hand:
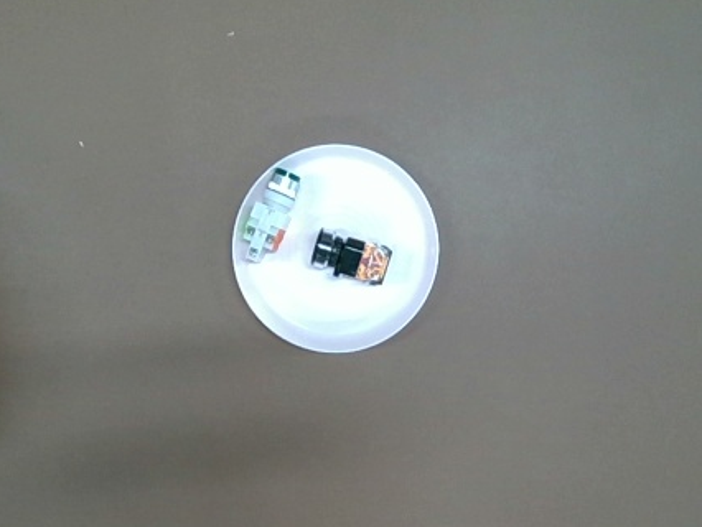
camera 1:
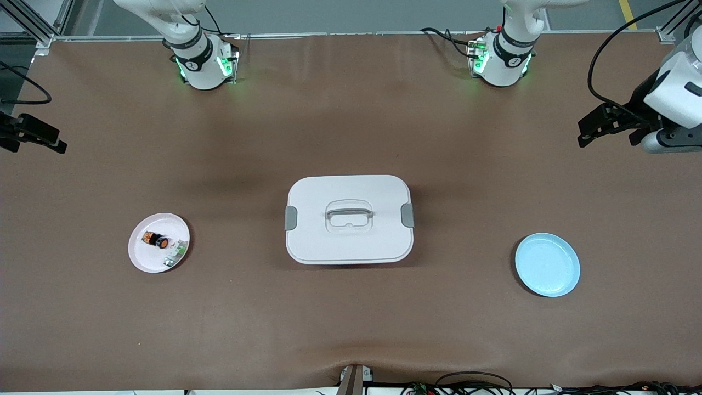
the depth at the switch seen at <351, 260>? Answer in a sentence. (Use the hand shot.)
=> It's about 55.8 centimetres away.
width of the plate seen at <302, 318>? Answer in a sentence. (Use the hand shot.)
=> It measures about 18.6 centimetres.
